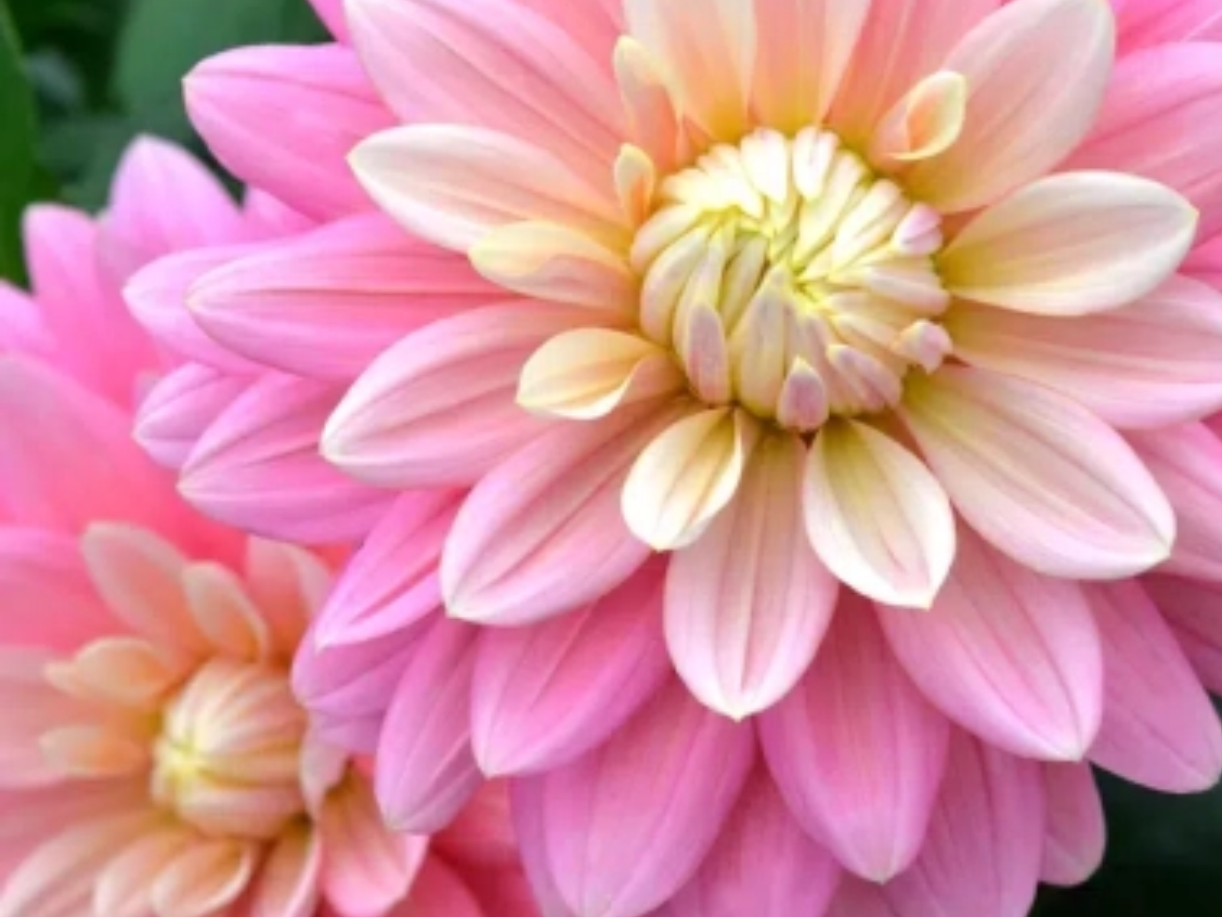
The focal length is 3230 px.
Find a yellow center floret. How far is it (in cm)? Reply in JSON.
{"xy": [791, 278], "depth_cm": 30.5}
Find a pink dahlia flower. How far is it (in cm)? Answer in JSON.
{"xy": [797, 320], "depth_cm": 30.3}
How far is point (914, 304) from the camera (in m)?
0.308
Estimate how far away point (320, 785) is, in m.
0.356
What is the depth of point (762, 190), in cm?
31.1
